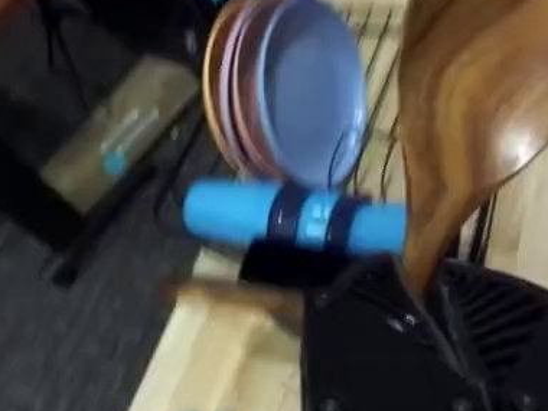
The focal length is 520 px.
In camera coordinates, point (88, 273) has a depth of 180 cm.
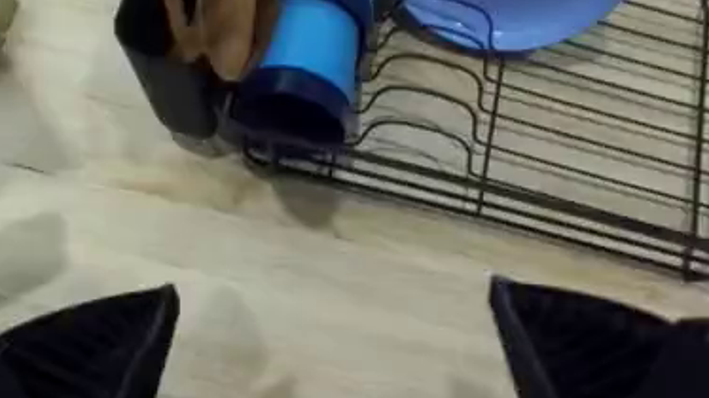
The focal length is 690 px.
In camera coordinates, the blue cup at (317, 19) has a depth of 45 cm.
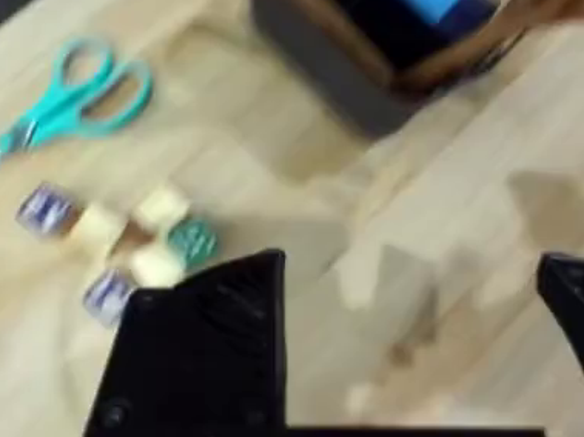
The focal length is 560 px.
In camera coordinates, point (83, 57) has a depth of 45 cm.
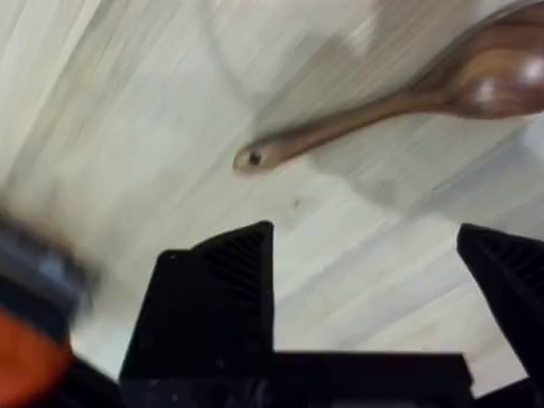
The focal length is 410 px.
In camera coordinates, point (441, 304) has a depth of 37 cm.
